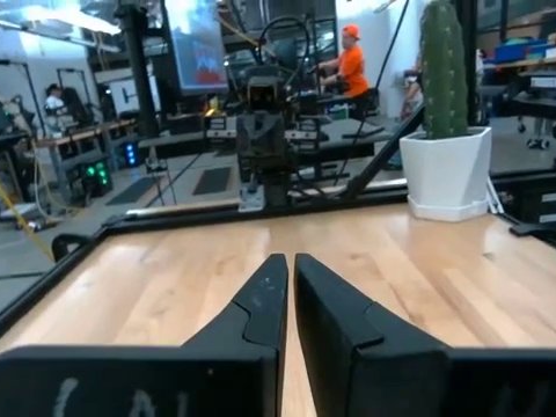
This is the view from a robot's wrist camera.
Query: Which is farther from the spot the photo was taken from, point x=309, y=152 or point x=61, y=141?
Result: Point x=61, y=141 sits farther back.
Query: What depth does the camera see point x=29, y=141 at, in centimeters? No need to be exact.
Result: Roughly 407cm.
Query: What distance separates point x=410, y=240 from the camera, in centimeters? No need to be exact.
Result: Depth: 59cm.
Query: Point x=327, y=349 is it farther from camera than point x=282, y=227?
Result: no
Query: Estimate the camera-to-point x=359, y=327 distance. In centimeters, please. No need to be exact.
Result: Somewhere near 7cm.
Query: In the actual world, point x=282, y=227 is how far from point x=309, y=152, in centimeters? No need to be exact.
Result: Around 17cm.
